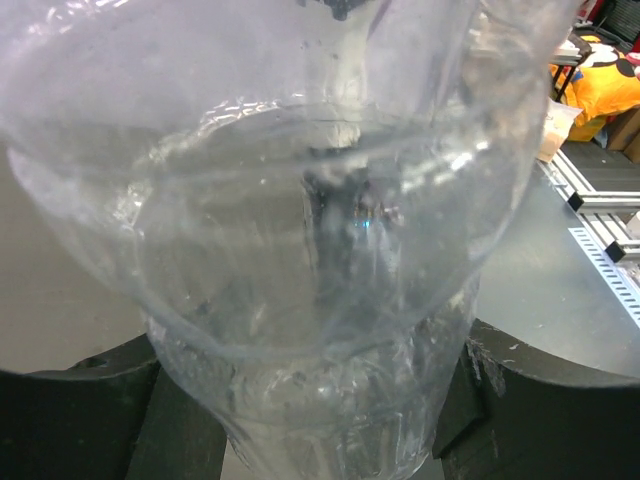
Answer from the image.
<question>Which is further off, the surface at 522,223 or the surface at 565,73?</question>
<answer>The surface at 565,73</answer>
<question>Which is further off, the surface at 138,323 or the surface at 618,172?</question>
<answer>The surface at 618,172</answer>
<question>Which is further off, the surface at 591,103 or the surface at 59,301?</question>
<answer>The surface at 591,103</answer>
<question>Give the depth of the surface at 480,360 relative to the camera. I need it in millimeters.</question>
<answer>84 millimetres</answer>
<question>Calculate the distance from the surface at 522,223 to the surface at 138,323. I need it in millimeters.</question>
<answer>634 millimetres</answer>
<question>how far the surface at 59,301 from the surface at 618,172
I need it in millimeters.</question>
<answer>2951 millimetres</answer>
